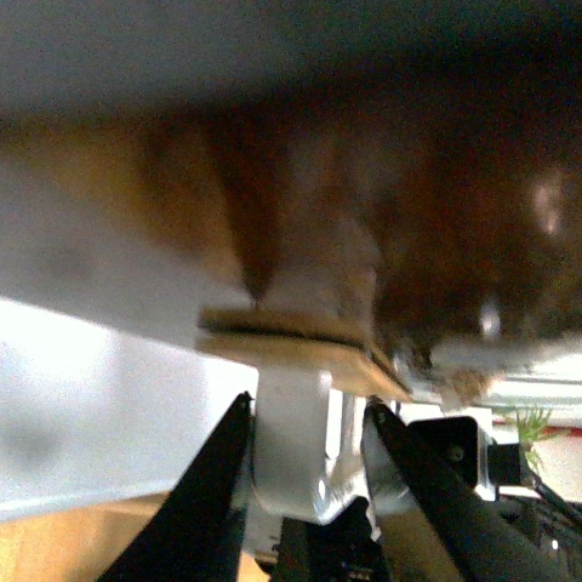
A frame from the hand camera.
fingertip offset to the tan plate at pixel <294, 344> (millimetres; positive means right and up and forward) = -2, 20, -9
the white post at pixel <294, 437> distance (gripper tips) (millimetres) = 18
